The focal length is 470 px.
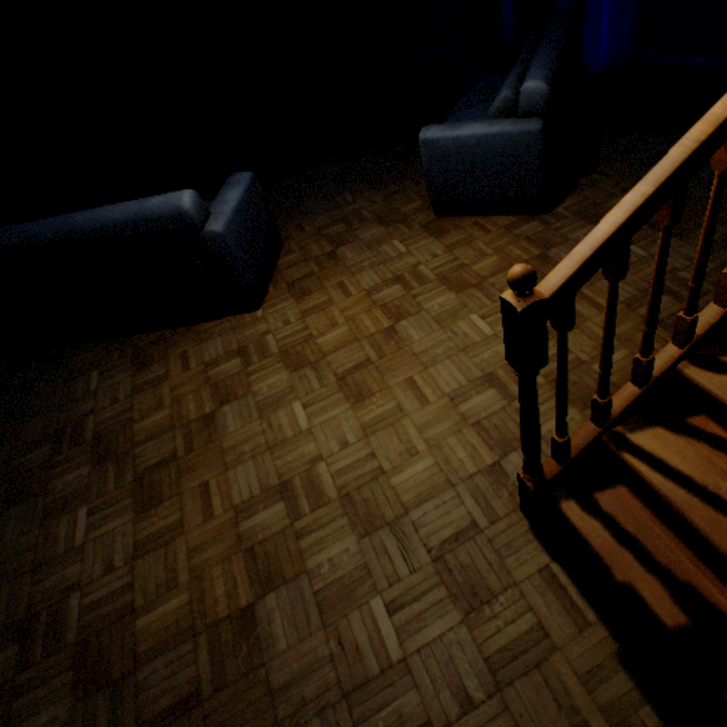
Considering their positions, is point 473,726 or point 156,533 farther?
point 156,533

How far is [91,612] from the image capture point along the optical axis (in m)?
2.38

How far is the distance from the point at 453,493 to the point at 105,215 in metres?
2.79

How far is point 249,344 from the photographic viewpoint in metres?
3.47

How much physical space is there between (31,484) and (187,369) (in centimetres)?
106

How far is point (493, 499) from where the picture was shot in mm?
2174

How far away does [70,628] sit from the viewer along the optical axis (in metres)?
2.35

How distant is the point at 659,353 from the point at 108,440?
3.10 meters

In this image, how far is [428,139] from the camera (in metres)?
3.52

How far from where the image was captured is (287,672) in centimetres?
196

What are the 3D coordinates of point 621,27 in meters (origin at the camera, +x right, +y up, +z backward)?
(3.23, 4.22, -5.32)

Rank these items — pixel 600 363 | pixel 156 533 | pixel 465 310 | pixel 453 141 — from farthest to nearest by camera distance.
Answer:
1. pixel 453 141
2. pixel 465 310
3. pixel 156 533
4. pixel 600 363

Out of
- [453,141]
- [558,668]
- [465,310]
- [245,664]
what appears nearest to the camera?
[558,668]

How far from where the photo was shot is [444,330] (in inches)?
119

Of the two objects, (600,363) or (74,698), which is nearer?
(600,363)

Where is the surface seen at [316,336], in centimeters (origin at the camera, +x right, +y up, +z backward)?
(-32, 20, -333)

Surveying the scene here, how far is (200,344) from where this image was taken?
3.63 metres

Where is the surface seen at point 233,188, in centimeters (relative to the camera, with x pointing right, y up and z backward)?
(-98, 135, -361)

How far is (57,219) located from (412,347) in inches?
99.3

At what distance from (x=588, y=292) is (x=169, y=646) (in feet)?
9.42

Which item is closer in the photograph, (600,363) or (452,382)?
(600,363)

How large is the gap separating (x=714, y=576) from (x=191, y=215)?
10.6 ft

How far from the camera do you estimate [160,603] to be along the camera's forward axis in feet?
7.57
